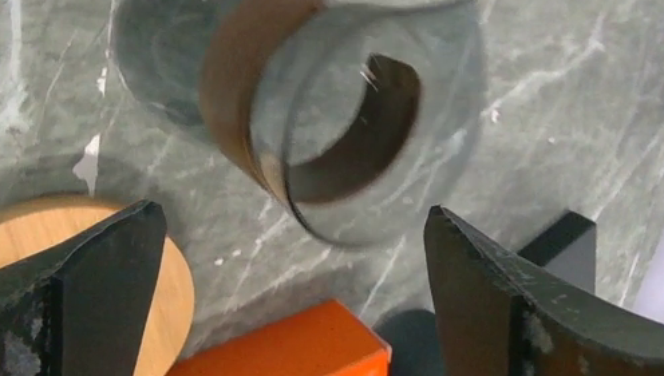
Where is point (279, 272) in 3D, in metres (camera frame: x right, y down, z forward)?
(-0.031, 0.048, 0.339)

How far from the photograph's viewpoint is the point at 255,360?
12.72 inches

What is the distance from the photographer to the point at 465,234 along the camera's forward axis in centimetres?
11.8

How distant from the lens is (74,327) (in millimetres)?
95

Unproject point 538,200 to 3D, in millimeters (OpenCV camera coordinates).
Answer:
(164, 9, 466)

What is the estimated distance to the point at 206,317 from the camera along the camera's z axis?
1.055 feet

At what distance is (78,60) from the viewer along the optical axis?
0.749ft

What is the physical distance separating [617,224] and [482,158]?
0.785ft

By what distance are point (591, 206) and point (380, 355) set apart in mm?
288

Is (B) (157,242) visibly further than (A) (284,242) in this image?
No

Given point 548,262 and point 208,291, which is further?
point 548,262

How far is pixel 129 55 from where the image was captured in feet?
0.762

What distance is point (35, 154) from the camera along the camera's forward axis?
234mm

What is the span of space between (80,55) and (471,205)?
0.285 meters

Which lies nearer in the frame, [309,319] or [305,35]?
[305,35]

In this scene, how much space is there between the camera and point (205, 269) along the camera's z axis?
1.010 feet

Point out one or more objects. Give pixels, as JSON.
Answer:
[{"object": "glass carafe", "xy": [285, 110]}]

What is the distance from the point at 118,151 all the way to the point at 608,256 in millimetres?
499
